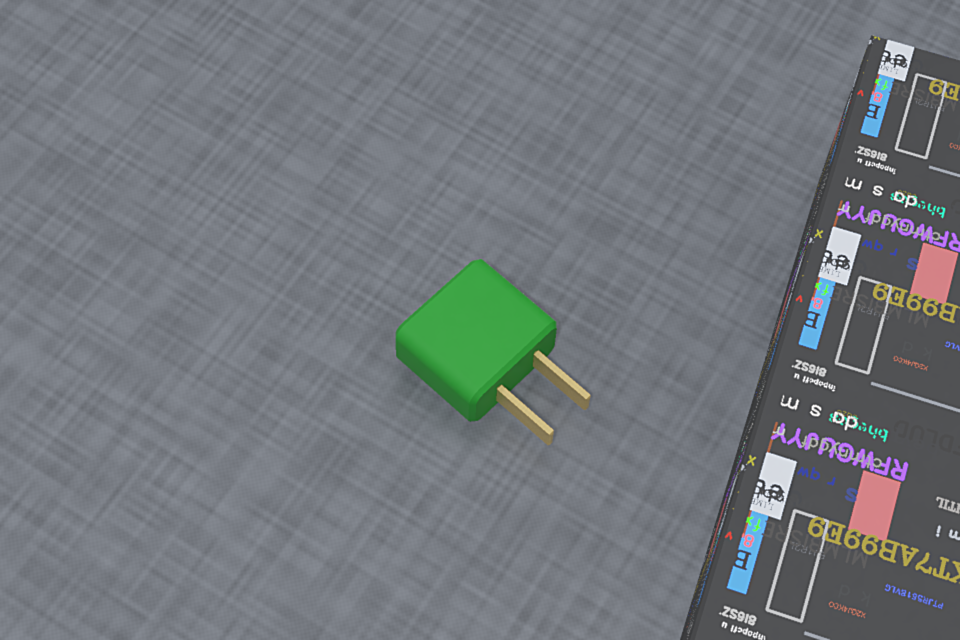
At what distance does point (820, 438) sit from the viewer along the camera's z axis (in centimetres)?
34.2

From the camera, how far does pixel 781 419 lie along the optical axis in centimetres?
34.4

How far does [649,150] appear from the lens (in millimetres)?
445

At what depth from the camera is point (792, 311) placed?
35.5cm

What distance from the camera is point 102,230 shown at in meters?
0.431

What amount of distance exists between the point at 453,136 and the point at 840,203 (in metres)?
0.118

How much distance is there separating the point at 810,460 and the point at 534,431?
0.081 meters

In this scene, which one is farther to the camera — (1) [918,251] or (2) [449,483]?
(2) [449,483]

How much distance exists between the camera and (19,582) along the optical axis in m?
0.387

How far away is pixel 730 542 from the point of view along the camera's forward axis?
0.331m

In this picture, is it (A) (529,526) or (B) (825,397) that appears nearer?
(B) (825,397)

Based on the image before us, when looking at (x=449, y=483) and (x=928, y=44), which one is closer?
(x=449, y=483)

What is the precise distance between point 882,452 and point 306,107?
186mm

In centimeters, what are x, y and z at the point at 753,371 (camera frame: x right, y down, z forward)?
(6.7, 1.3, 41.6)

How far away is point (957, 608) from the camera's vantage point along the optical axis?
1.069ft

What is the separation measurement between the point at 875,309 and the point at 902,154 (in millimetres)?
40

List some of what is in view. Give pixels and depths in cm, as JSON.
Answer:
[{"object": "charger", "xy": [483, 346], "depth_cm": 40.0}]

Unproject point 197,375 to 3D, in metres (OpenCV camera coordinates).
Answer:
(-0.068, 0.013, 0.412)
